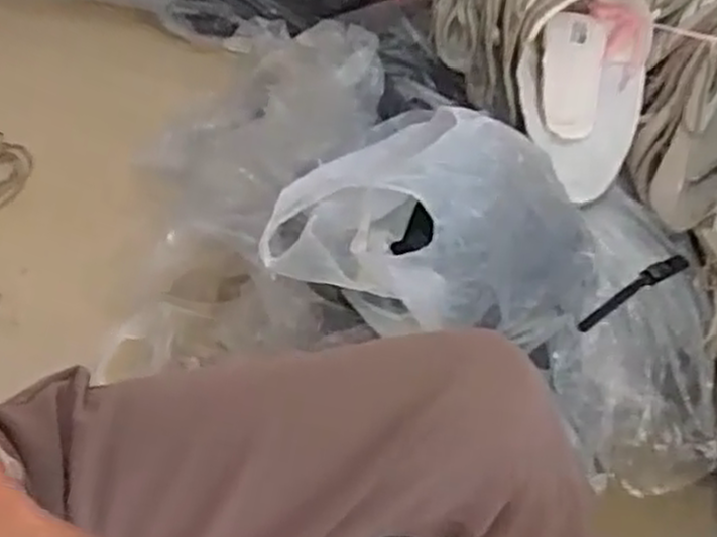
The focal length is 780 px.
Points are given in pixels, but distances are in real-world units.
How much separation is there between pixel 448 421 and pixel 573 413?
0.33 m

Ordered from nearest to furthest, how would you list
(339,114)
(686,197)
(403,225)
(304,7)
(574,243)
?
(403,225)
(574,243)
(339,114)
(686,197)
(304,7)

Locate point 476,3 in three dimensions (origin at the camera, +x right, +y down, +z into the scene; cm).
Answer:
(13.2, -30.0, 89.6)

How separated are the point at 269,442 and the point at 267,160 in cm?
50.1

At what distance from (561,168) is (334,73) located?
26.5cm

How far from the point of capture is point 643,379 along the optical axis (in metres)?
0.78

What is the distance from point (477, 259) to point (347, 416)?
227mm

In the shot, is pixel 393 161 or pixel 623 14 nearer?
pixel 393 161

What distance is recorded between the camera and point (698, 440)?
2.485 feet

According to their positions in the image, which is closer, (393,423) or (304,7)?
(393,423)

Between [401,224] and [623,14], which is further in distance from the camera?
[623,14]

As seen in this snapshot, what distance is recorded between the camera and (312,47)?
0.84 meters

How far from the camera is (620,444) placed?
0.77 meters

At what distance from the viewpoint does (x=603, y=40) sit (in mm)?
858

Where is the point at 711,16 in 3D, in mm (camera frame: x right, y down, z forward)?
(383, -275, 884)

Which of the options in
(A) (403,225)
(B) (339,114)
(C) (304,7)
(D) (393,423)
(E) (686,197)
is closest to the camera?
(D) (393,423)

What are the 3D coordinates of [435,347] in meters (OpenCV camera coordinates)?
(0.046, 0.047, 0.475)

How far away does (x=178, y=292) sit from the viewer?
87.4 centimetres

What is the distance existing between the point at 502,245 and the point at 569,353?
0.616ft

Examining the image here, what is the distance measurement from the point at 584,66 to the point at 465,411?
0.53 meters

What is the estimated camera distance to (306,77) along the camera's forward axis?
0.84 meters

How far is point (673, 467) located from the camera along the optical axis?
74.0 cm

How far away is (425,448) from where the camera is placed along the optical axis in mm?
451
